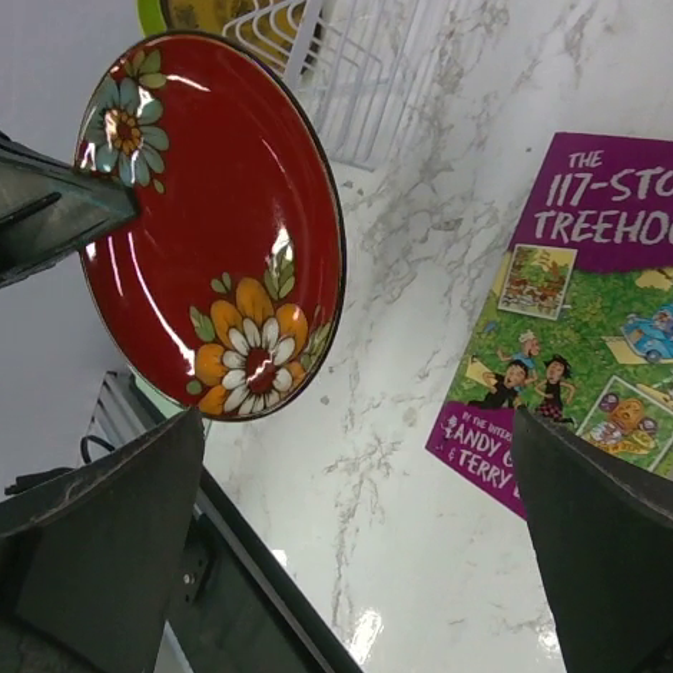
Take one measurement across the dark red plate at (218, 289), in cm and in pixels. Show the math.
True size ≈ 15.7 cm
Opposite edges: (200, 34), (223, 419)
Size in pixels = √((223 - 200)² + (419 - 34)²) = 386 px
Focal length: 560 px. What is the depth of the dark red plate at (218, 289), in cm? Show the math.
Depth = focal length × true size / size in pixels = 560 × 15.7 / 386 = 22.8 cm
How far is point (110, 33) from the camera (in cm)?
67.0
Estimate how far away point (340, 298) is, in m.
0.209
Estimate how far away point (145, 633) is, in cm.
10.9
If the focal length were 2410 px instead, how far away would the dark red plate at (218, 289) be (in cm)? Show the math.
Depth = focal length × true size / size in pixels = 2410 × 15.7 / 386 = 98.0 cm
